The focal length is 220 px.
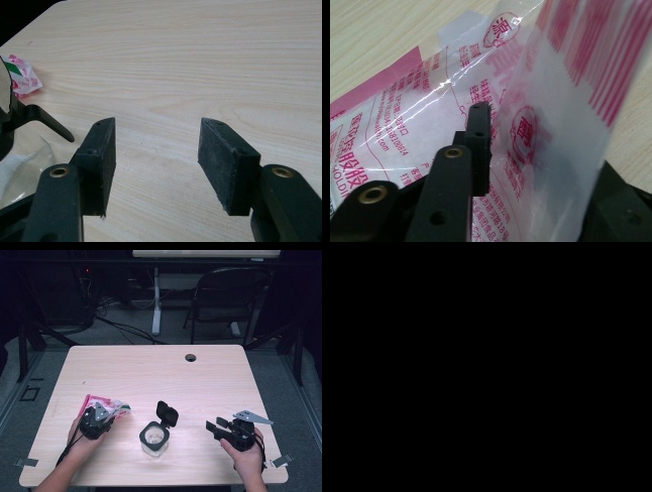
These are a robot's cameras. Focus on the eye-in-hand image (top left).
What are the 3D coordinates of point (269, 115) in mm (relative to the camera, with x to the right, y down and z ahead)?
(99, -5, 212)

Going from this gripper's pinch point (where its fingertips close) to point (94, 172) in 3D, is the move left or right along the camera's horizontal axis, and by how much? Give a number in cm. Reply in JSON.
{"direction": "left", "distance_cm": 2.0}

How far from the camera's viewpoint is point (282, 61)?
253 millimetres

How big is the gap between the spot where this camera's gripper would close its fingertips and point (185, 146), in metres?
0.103

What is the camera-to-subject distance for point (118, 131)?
0.793 feet

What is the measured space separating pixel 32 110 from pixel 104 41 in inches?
9.72

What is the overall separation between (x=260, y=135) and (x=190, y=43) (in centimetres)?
17.4

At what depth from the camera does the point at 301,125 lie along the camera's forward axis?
7.81 inches

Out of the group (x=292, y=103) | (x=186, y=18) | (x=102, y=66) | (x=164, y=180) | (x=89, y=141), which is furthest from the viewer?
(x=186, y=18)

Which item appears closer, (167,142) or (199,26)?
(167,142)

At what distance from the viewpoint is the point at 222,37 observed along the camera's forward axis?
30.7 cm

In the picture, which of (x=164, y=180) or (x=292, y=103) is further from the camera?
(x=292, y=103)

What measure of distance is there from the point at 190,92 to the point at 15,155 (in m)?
0.225

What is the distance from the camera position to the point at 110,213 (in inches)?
7.25

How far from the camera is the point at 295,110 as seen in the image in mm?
209

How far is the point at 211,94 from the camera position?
0.806 feet

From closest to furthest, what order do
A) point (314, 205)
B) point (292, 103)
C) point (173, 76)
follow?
1. point (314, 205)
2. point (292, 103)
3. point (173, 76)

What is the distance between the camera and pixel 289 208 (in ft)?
0.186

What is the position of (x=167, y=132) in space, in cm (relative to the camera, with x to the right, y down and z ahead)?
(0.6, 1.2, 22.6)

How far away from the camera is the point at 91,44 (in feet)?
1.298

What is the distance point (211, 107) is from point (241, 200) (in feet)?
0.538

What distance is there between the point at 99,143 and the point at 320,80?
23.3 centimetres

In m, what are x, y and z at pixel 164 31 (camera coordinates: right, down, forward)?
(0.005, -0.145, 0.358)

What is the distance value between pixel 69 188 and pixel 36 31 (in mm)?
593

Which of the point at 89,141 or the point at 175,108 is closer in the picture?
the point at 89,141

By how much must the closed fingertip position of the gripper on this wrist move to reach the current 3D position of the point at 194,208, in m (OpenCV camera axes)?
(0.028, 0.061, 0.060)

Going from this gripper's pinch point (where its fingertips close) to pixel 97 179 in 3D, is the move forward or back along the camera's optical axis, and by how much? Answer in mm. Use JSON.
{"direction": "back", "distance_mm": 41}
